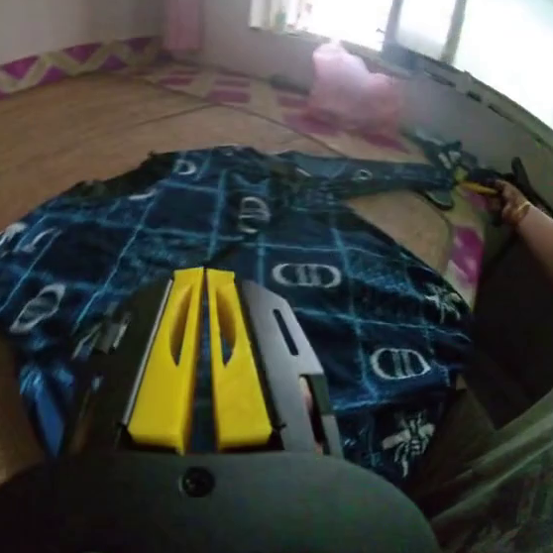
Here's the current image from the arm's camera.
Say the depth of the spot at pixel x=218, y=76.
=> 148.5cm
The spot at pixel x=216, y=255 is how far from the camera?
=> 42.7cm
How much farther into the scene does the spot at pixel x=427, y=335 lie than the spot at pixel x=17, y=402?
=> 21.4cm
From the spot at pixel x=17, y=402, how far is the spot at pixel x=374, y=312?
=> 51.0cm
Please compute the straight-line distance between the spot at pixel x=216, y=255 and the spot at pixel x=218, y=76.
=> 164.6cm
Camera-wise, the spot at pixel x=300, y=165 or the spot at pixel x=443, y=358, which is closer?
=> the spot at pixel x=443, y=358
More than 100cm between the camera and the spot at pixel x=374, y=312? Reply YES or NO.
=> NO
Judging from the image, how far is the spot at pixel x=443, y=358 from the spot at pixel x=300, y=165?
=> 53.8cm
